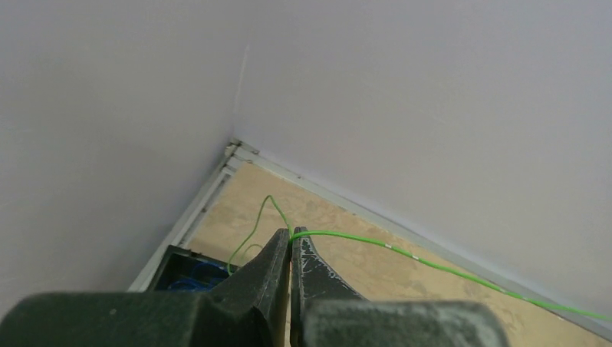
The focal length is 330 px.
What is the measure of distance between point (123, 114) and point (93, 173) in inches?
2.25

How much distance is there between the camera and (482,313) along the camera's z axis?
3.3 cm

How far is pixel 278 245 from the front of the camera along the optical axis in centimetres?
11.6

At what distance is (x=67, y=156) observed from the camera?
24.5 centimetres

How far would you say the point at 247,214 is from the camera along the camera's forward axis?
1.866 ft

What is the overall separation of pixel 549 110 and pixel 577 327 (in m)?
0.496

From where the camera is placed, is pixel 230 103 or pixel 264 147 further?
pixel 264 147

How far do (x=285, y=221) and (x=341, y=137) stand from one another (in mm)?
176

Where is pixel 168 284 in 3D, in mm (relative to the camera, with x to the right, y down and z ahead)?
(-185, 149, 440)

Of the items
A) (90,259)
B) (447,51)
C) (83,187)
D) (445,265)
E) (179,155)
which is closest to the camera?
(83,187)

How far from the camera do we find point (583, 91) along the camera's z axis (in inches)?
15.32

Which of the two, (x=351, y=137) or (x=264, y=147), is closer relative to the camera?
(x=351, y=137)

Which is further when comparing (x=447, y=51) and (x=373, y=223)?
(x=373, y=223)

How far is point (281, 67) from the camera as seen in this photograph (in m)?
0.511

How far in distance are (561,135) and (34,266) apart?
60.1 cm

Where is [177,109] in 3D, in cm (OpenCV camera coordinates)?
(-14.9, -7.4, 38.4)

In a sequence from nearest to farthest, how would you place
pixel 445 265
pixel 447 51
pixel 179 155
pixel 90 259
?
pixel 90 259 → pixel 447 51 → pixel 179 155 → pixel 445 265

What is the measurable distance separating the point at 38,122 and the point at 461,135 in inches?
19.15

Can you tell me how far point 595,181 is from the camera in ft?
1.513

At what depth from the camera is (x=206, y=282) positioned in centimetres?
44.6

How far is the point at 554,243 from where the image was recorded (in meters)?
0.567

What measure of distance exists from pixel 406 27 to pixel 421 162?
0.222 meters

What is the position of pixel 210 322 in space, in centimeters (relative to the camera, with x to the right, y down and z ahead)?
(-1.1, 1.7, 3.7)
